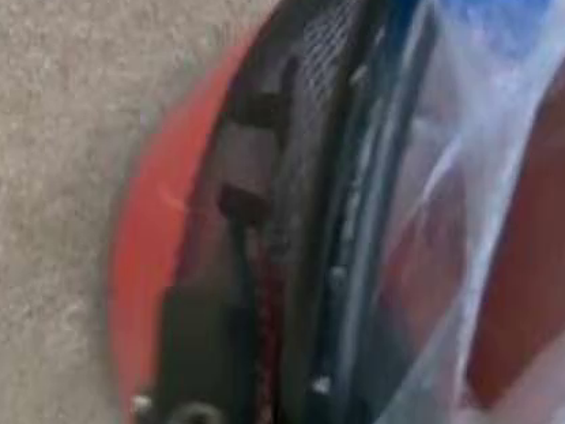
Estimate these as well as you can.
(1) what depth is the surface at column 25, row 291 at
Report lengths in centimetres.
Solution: 30.4 centimetres
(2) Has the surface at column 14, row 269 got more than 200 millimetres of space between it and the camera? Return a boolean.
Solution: true
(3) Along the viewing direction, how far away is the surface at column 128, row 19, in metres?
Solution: 0.330 metres
